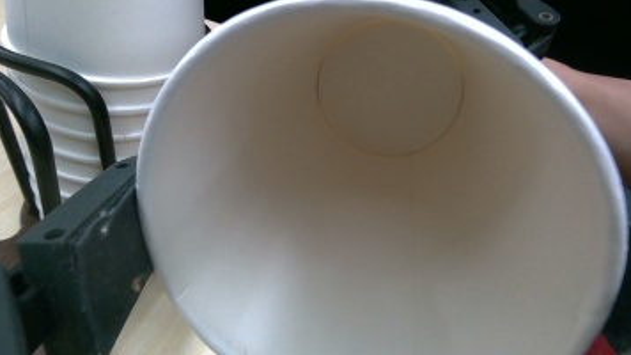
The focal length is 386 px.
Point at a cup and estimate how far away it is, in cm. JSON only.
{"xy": [387, 196], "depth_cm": 14.1}
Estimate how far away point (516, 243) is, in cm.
8.0
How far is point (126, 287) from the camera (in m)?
0.077
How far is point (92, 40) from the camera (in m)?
0.149
